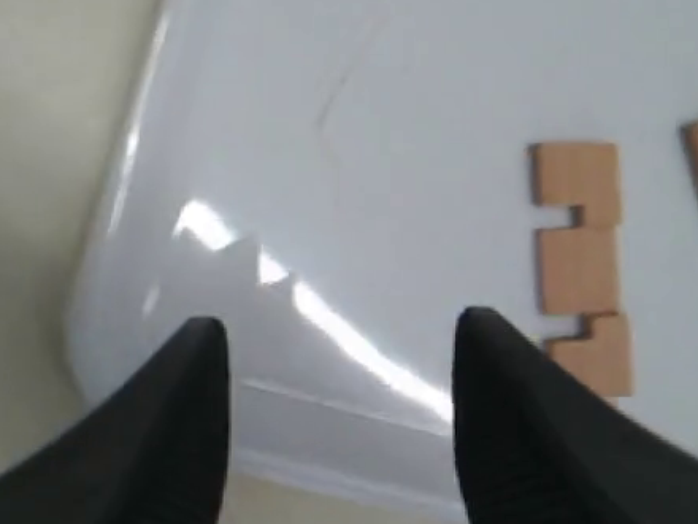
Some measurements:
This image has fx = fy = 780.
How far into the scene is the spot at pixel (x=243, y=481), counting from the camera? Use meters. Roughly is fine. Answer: Approximately 0.21 meters
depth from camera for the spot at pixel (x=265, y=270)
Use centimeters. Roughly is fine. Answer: Approximately 20 centimeters
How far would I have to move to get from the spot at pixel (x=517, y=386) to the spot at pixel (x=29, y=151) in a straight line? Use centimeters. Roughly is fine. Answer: Approximately 14 centimeters
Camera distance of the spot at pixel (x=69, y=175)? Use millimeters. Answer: Approximately 186 millimeters
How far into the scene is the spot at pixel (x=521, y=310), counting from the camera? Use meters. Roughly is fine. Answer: Approximately 0.23 meters
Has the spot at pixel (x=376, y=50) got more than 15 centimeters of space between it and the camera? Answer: Yes
